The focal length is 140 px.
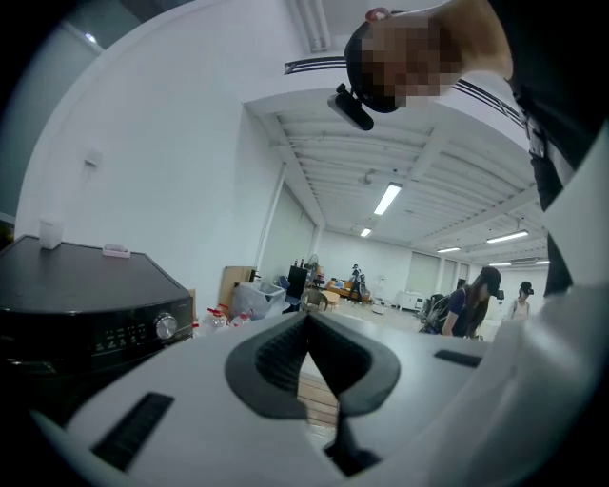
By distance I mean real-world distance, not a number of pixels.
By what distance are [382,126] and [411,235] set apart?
14.510 ft

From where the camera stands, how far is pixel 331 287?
5259mm

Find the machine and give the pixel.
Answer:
(87, 296)

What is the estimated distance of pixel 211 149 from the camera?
37.67 inches

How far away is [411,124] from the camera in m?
1.028

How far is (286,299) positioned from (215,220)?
191.3 centimetres

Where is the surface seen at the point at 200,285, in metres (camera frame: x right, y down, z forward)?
(-1.002, 0.413, 1.152)

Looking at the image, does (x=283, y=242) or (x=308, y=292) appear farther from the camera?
(x=283, y=242)

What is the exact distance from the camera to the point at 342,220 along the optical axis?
4.959 m

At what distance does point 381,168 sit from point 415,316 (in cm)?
527.5

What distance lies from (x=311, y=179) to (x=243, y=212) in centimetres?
180.0

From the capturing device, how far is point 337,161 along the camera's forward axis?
2064mm

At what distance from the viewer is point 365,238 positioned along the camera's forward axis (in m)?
5.809

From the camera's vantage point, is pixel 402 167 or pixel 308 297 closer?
pixel 402 167

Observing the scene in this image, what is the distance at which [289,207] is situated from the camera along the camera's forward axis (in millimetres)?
3088

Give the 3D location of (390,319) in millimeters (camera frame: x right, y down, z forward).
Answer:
(2529, 2312, 3656)

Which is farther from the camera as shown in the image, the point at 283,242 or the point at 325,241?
the point at 325,241

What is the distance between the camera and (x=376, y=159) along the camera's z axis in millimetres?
1753
